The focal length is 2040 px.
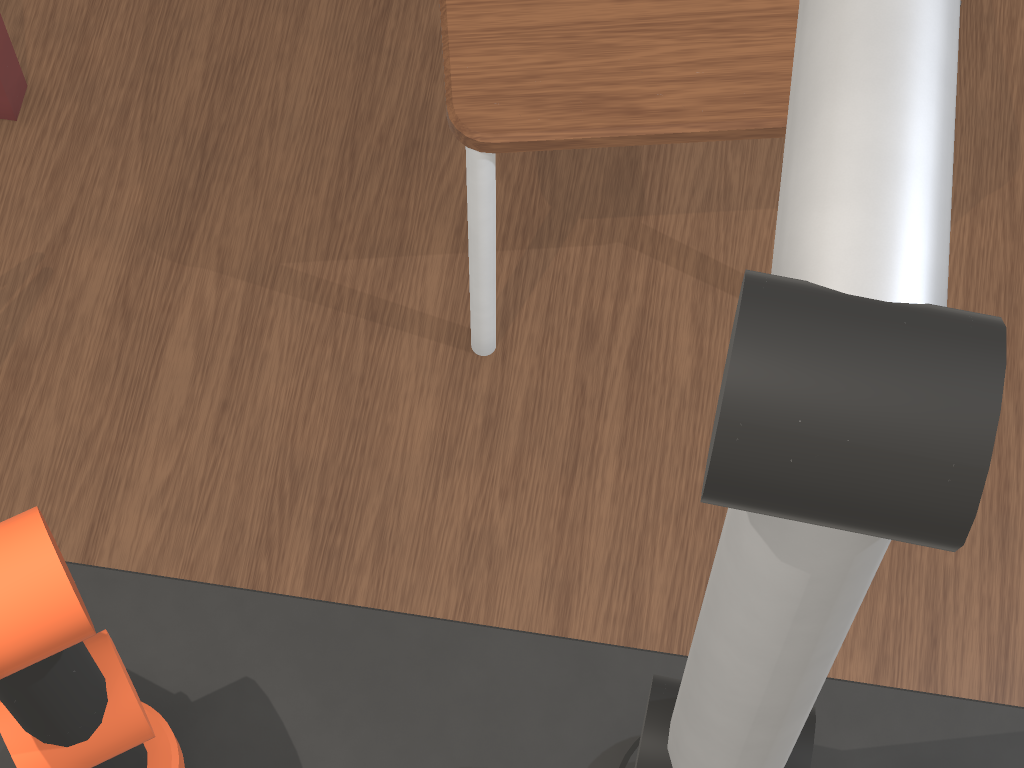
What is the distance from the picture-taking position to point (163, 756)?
4.338 ft

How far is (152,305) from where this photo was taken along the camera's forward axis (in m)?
2.301

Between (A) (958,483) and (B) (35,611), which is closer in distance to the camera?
(A) (958,483)

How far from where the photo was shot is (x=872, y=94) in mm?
828

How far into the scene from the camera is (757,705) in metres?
1.008

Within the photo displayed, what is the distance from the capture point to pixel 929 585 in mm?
2164

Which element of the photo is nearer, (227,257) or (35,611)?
(35,611)

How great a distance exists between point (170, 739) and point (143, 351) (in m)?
1.003

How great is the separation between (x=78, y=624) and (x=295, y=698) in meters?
0.390

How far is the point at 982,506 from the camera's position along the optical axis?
220.3cm

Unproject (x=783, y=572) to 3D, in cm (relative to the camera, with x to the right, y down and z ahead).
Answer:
(11.3, 7.9, 85.4)

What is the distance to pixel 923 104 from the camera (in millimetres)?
831

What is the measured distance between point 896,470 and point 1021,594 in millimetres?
1486

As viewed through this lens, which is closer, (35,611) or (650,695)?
(35,611)

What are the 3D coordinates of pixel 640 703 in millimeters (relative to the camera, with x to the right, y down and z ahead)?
(87, 215, 1375)

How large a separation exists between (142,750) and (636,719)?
32.6 centimetres

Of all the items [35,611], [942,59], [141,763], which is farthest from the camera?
[141,763]

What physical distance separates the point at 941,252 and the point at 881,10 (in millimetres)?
117

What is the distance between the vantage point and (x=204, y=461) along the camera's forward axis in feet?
7.285

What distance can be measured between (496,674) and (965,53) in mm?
1343

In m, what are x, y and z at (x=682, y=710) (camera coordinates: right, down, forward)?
(0.092, 0.177, 1.108)

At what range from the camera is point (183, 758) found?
135.3 cm

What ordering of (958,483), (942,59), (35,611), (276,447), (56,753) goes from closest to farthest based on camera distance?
1. (958,483)
2. (942,59)
3. (35,611)
4. (56,753)
5. (276,447)
